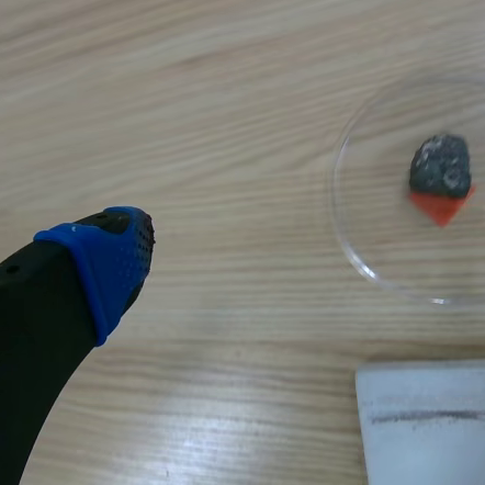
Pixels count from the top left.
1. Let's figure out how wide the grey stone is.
roughly 0.8 inches
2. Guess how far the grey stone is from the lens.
roughly 6.1 inches
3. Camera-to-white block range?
roughly 6.2 inches
